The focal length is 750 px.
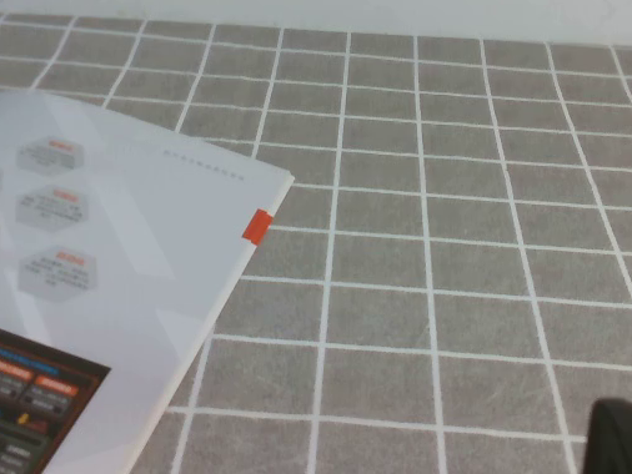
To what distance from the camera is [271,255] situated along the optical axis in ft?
1.148

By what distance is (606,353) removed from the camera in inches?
12.77

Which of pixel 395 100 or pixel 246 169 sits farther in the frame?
pixel 395 100

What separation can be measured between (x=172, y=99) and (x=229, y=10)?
0.333 ft

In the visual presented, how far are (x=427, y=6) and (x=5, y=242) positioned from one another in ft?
1.041

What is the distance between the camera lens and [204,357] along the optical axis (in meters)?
0.301

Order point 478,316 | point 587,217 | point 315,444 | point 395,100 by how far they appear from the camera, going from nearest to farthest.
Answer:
point 315,444, point 478,316, point 587,217, point 395,100

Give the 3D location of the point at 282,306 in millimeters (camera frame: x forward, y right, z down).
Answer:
(326, -14, 30)

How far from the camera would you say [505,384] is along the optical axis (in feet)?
1.003

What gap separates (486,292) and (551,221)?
0.071 metres

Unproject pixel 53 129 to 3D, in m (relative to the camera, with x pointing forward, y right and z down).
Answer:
(0.411, -0.141, -0.058)

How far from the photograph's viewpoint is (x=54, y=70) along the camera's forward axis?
46.0cm

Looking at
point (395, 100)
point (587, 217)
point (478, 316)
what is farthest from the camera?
point (395, 100)

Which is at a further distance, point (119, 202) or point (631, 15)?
point (631, 15)

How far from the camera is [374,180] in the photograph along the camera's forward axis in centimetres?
40.1

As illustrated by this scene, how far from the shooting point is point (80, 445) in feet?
0.870

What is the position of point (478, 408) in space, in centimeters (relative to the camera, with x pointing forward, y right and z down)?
(29.5, 6.4, 6.8)

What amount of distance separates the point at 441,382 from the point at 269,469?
3.15 inches

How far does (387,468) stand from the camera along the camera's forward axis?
10.68 inches

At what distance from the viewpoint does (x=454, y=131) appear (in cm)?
44.4

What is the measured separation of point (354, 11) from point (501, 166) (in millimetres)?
166

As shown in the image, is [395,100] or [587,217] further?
[395,100]

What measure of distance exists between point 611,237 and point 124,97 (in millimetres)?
282
